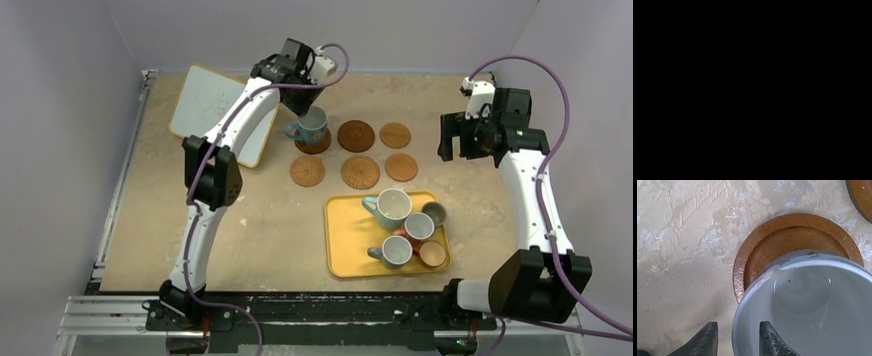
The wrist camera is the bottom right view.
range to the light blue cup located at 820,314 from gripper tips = 9.5 centimeters.
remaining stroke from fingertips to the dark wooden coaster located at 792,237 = 9.5 centimeters.
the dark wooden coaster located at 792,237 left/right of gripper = Right.
